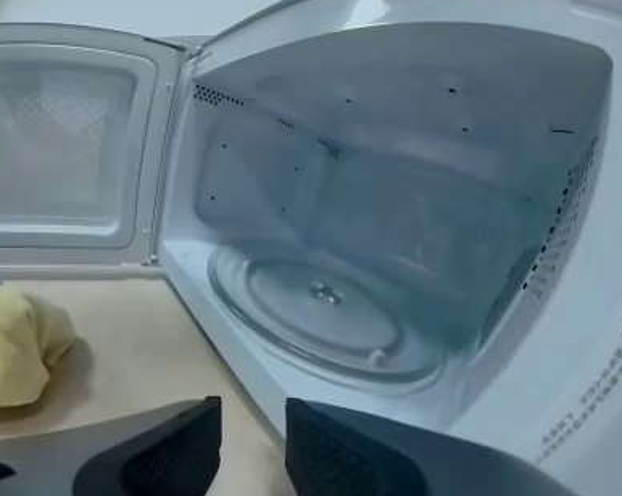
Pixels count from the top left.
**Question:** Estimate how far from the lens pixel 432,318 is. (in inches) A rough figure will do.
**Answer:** 12

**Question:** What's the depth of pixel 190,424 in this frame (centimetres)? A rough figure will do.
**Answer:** 7

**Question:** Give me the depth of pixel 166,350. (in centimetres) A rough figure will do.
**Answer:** 16

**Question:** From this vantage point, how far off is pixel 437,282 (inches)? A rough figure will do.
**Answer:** 13

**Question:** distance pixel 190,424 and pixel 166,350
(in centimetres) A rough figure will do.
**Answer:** 12

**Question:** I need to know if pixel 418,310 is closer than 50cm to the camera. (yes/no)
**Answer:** yes

